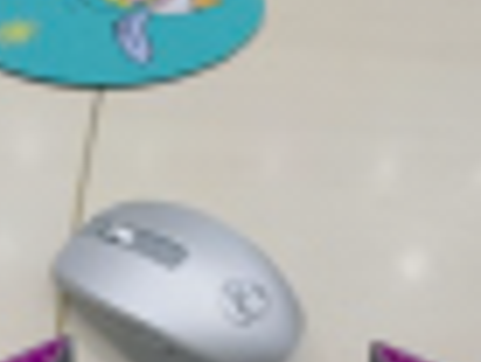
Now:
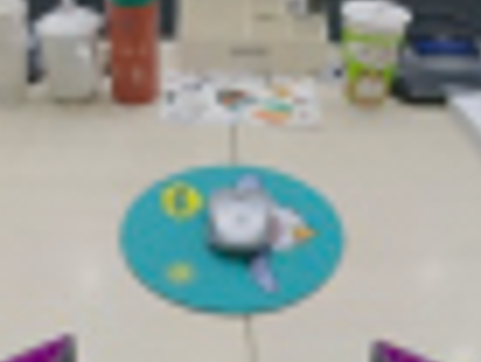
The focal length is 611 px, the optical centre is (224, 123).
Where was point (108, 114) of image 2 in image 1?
out of view
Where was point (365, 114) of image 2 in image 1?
out of view
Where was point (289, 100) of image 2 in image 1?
out of view
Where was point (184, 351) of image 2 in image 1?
out of view
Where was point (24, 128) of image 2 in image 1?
out of view
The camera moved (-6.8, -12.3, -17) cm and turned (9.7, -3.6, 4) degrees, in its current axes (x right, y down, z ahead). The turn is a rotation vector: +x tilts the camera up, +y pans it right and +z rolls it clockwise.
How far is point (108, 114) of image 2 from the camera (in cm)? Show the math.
In image 1: out of view, so can't triangulate
Estimated depth ~ 79.3 cm
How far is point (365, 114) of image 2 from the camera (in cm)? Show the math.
In image 1: out of view, so can't triangulate
Estimated depth ~ 81.0 cm
